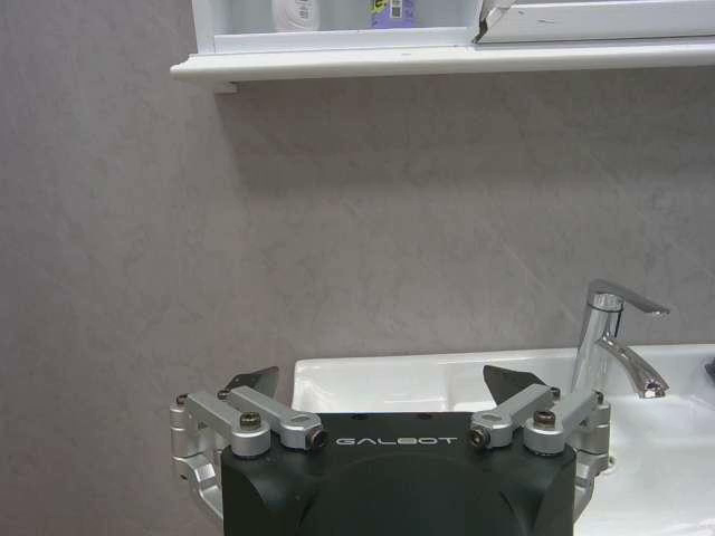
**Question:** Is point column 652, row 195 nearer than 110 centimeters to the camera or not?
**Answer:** yes

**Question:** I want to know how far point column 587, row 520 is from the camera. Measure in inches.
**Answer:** around 21.6 inches

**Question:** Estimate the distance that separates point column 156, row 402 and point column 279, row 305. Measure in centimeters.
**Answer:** around 25.1 centimeters

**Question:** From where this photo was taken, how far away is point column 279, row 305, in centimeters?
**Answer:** around 61.9 centimeters

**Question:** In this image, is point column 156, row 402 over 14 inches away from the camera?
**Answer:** yes

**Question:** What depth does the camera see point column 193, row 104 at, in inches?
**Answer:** around 21.3 inches

